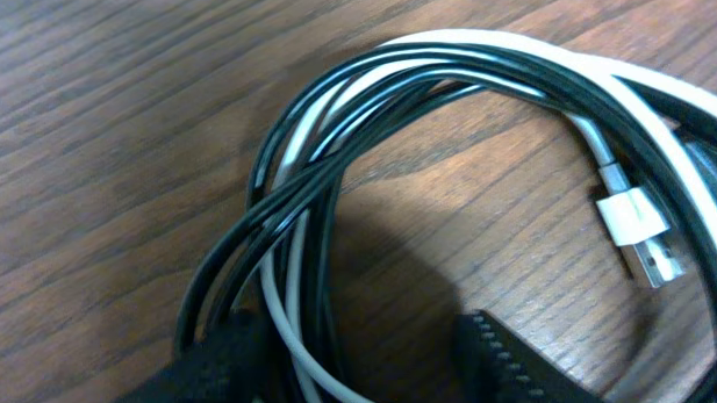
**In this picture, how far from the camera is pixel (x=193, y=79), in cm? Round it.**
That's 11 cm.

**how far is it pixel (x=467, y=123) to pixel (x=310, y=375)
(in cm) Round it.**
About 8 cm, straight-line.

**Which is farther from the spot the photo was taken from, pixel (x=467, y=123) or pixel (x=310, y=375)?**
That would be pixel (x=467, y=123).

